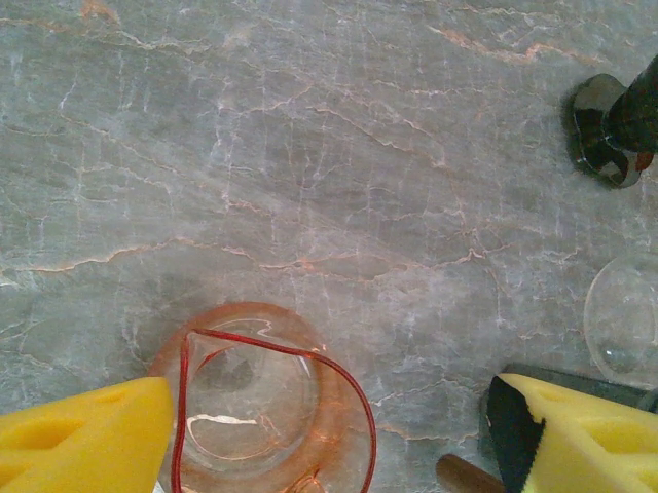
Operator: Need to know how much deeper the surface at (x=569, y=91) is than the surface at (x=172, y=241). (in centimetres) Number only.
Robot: 12.0
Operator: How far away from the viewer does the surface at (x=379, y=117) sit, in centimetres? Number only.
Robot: 27.2
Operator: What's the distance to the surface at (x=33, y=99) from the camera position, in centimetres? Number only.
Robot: 20.3
